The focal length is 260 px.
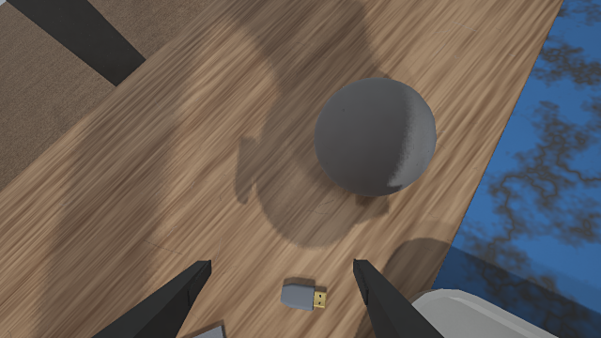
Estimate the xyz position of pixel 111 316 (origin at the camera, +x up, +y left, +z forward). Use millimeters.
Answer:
(-103, 132, 184)

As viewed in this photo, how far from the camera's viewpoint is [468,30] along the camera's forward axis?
0.675ft

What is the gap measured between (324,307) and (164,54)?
12.03 inches

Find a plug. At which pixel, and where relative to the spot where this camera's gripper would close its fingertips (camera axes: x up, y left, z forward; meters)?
(302, 297), offset (-0.027, -0.010, 0.025)

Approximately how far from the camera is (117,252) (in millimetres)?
204

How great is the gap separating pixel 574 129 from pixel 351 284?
161 millimetres

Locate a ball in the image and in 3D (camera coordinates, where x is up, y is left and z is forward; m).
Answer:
[375,136], at (0.015, -0.034, 0.119)

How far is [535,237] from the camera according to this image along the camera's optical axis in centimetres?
14.0

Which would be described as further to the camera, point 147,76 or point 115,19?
point 115,19

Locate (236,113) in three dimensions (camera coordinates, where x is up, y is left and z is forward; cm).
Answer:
(4.9, 5.7, 23.3)

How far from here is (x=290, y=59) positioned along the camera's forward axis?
0.797 ft

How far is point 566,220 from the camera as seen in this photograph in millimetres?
139

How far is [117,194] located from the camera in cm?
22.9

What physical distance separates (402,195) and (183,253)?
0.157 metres

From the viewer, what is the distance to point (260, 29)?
27.2cm

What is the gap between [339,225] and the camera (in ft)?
0.555

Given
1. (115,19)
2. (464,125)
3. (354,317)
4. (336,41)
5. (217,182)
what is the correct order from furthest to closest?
(115,19), (336,41), (217,182), (464,125), (354,317)

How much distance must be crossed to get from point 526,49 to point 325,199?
178 millimetres

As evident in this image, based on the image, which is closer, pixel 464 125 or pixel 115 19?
pixel 464 125
